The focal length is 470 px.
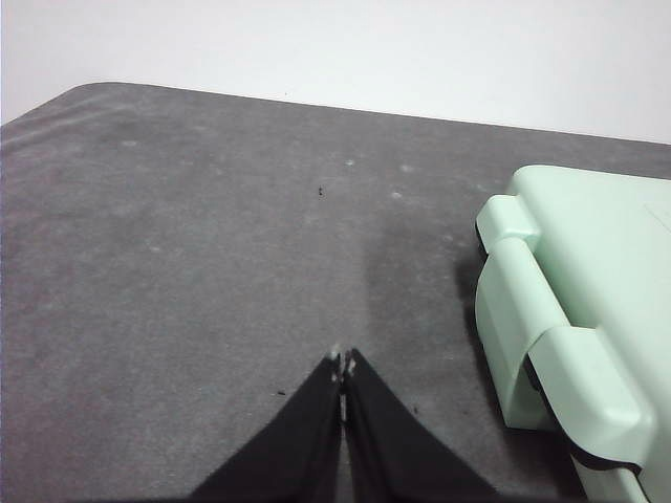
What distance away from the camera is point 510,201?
30.1cm

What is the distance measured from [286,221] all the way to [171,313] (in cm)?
13.7

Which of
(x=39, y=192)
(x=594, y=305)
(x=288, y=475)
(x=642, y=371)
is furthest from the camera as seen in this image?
(x=39, y=192)

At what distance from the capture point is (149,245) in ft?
1.157

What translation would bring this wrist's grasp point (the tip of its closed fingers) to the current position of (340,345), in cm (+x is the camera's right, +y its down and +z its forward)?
(-0.3, 2.7, 16.5)

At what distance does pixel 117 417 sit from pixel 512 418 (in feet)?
0.649

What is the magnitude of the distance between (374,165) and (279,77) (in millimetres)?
231

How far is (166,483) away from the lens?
208mm

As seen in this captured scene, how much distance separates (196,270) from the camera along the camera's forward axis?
334mm

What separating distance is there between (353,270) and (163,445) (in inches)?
7.01

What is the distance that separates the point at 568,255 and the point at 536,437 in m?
0.096

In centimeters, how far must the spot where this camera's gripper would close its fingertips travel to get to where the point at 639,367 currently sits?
12.3

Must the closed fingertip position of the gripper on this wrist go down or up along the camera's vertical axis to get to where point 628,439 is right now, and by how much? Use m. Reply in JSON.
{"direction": "down", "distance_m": 0.036}

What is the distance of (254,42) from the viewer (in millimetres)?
631

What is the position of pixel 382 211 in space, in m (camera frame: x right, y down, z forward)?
(0.036, -0.038, 0.437)

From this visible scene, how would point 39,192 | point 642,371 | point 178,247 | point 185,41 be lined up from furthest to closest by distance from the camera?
point 185,41 → point 39,192 → point 178,247 → point 642,371

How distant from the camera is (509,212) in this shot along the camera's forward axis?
289 mm

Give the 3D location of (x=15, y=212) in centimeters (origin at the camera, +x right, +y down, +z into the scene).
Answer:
(-25.4, -3.1, 36.9)

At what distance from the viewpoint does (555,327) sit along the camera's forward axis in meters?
0.207

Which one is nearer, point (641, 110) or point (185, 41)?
point (185, 41)

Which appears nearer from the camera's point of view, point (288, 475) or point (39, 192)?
point (288, 475)

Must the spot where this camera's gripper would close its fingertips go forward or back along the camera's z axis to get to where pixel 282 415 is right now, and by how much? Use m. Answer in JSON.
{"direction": "back", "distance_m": 0.035}

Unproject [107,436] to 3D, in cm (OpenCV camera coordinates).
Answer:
(-11.0, 8.6, 22.4)

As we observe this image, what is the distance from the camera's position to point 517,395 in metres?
0.239

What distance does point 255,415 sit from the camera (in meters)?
0.242

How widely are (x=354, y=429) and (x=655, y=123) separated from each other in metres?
0.782

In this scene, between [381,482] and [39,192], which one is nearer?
[381,482]
